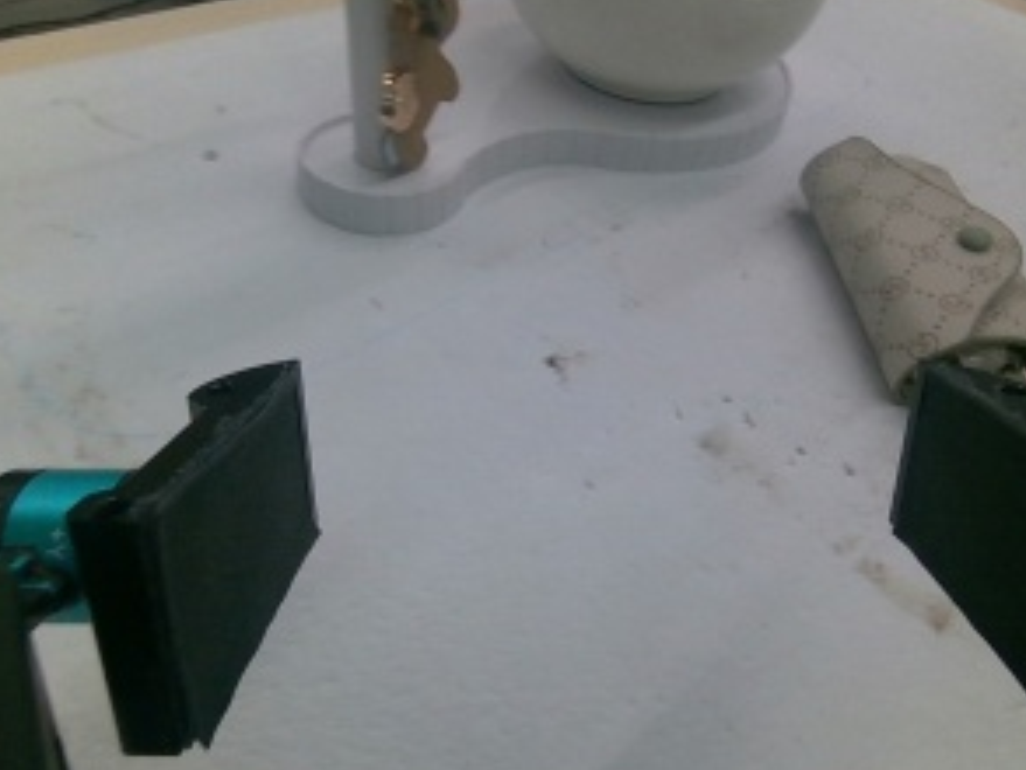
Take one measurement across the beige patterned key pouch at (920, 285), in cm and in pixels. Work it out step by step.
Real size ~ 5.5 cm
Edge pixels: (858, 317), (1015, 239)
Apparent size = sqrt((1015 - 858)**2 + (317 - 239)**2) = 175 px
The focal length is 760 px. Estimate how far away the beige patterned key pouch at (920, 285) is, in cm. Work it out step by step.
Depth = focal length * real size / apparent size = 760 * 5.5 / 175 = 23.9 cm
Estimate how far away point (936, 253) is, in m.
0.236
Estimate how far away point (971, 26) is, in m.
0.490
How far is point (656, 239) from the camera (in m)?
0.272
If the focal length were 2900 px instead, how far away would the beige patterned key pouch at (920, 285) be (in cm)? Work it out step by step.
Depth = focal length * real size / apparent size = 2900 * 5.5 / 175 = 91.1 cm
